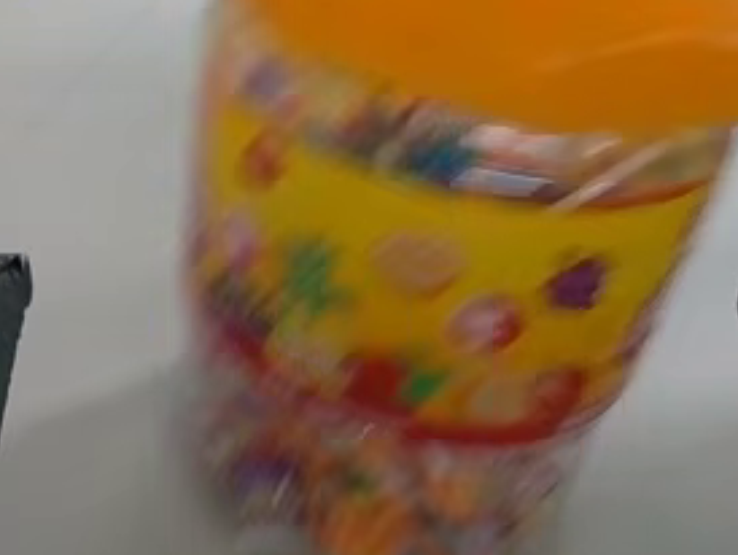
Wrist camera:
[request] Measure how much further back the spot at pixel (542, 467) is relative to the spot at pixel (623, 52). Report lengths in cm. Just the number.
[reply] 8.0
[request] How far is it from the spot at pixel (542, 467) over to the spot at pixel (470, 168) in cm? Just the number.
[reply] 9.7
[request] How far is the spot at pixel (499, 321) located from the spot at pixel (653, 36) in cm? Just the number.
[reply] 7.5
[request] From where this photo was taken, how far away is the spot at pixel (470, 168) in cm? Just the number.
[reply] 22.4
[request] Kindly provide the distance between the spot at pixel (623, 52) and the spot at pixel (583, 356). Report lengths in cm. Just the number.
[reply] 8.3
